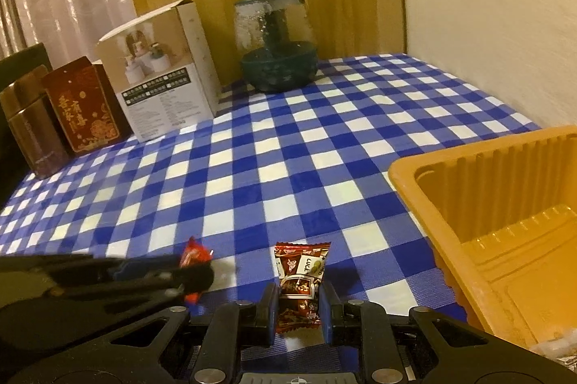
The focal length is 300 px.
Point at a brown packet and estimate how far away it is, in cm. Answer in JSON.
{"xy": [299, 262], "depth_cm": 14.9}
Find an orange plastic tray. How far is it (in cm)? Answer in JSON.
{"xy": [520, 217], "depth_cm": 19.5}
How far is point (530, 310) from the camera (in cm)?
14.6
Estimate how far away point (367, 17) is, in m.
0.497
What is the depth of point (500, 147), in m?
0.167
